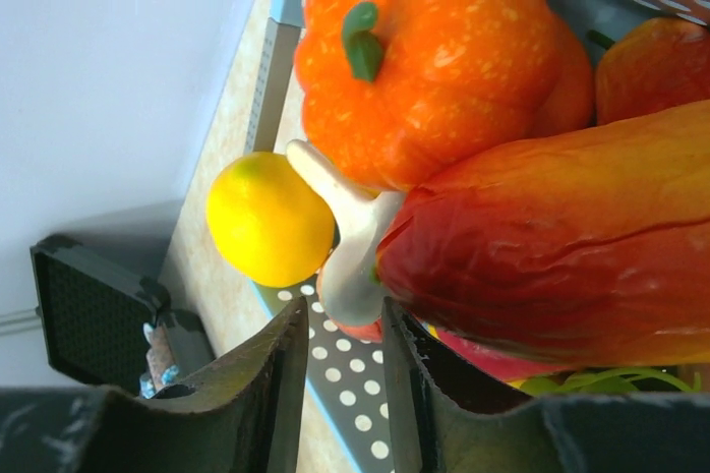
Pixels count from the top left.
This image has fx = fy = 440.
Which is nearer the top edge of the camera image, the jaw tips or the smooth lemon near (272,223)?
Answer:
The smooth lemon near (272,223) is nearer the top of the camera image than the jaw tips.
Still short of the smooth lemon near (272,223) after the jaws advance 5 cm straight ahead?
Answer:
yes
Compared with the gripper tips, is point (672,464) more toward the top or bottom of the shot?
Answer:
Point (672,464) is nearer the bottom of the shot than the gripper tips.
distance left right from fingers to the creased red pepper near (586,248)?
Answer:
In the left-right direction, the creased red pepper near (586,248) is displaced from the claw by 0.047 m right.
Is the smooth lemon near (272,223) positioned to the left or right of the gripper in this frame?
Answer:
Measured against the claw, the smooth lemon near (272,223) lies left.
